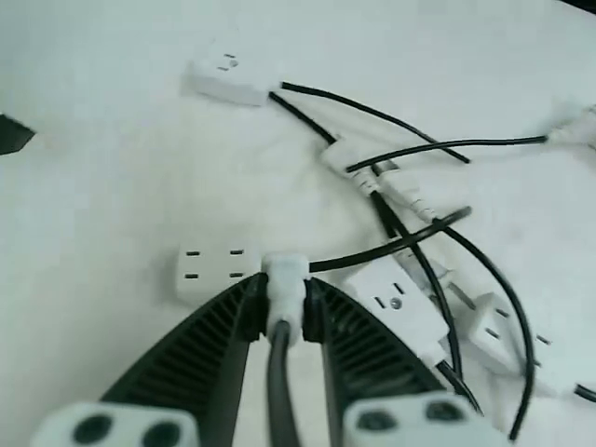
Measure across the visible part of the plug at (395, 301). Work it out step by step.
Physical span ~ 5.0 cm
Endpoints: (362, 268), (440, 346)
Apparent span = sqrt((440 - 362)**2 + (346 - 268)**2) = 110 px
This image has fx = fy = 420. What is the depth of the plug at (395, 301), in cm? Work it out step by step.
Depth = focal length * physical span / apparent span = 420 * 5.0 / 110 = 19.1 cm
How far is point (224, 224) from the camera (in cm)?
23.2
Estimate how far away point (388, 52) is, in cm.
29.4
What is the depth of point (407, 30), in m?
0.304
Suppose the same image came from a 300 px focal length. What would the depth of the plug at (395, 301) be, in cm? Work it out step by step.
Depth = focal length * physical span / apparent span = 300 * 5.0 / 110 = 13.6 cm
